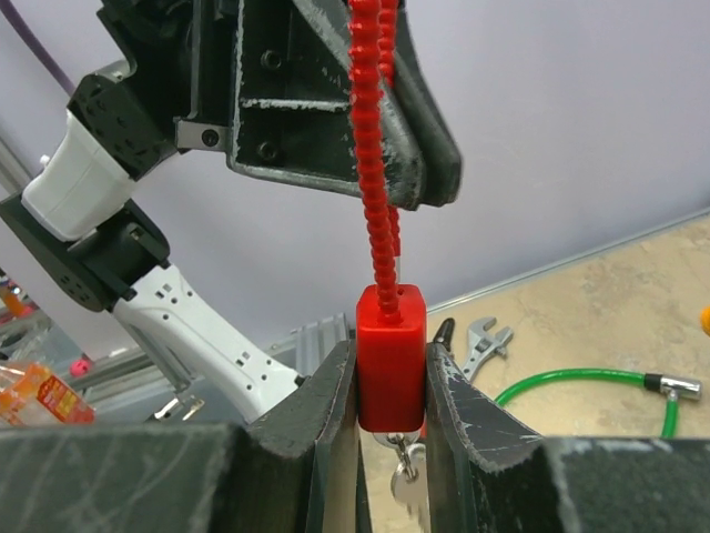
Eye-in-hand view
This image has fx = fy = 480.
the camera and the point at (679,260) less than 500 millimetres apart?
no
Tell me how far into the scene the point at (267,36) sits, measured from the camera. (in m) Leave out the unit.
0.158
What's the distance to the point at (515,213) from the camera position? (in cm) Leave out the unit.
77.6
